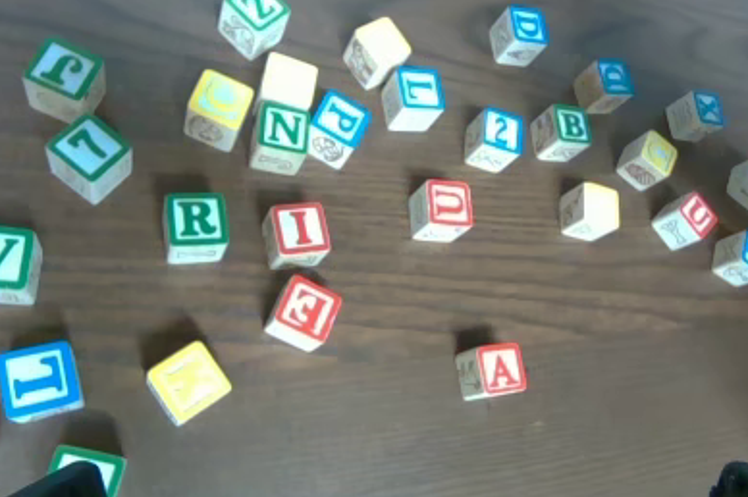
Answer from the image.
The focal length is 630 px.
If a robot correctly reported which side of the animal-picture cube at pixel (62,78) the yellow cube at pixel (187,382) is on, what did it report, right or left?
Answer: right
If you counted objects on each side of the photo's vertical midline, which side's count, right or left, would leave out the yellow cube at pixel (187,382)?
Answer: right
